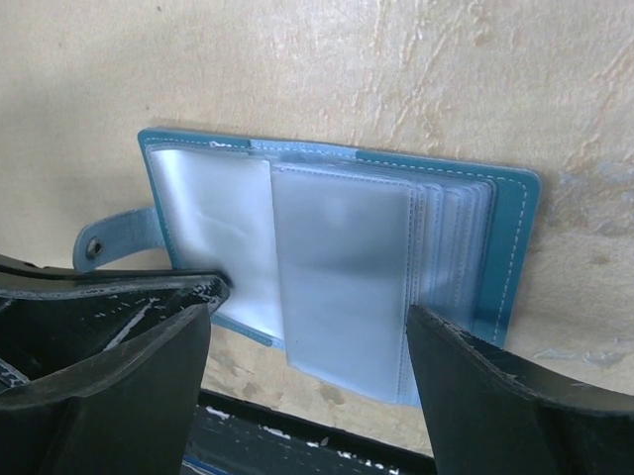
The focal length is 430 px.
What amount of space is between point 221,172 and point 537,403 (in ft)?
0.461

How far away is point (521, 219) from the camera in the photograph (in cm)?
13.2

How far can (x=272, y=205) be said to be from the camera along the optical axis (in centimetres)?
16.6

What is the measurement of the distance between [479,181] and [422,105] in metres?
0.030

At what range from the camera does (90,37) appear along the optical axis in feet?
0.619

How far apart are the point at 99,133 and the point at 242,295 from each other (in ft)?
0.356

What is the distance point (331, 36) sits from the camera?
13.9 cm

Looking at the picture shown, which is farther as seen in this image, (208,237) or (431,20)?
(208,237)

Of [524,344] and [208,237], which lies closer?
[524,344]

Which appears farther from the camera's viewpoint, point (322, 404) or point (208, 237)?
point (322, 404)

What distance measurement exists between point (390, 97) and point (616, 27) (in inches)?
2.37

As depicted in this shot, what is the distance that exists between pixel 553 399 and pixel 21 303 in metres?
0.169

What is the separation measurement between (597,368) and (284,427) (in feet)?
0.539

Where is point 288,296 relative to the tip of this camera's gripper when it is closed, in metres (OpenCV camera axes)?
(-0.008, -0.003, 0.034)

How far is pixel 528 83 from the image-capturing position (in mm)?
119

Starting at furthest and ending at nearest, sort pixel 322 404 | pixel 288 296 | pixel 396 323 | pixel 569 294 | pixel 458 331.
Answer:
pixel 322 404, pixel 288 296, pixel 396 323, pixel 569 294, pixel 458 331

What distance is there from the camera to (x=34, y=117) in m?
0.233

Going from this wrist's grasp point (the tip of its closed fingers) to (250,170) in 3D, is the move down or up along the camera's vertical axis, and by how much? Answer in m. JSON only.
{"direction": "up", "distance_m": 0.054}

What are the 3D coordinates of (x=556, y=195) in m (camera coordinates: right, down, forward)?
(0.071, -0.012, 0.128)

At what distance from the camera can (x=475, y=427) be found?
0.087m

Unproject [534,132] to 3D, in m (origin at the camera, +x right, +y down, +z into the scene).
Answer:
(0.062, -0.030, 0.124)

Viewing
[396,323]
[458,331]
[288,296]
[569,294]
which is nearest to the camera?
[458,331]

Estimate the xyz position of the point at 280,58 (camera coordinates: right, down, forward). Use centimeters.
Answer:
(-1.3, -6.2, 15.1)

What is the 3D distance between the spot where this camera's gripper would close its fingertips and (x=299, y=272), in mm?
28

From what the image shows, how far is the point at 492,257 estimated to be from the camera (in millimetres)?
140

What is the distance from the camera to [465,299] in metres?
0.147

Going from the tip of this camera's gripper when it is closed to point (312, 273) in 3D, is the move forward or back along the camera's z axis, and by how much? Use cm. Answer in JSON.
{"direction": "forward", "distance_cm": 2.1}
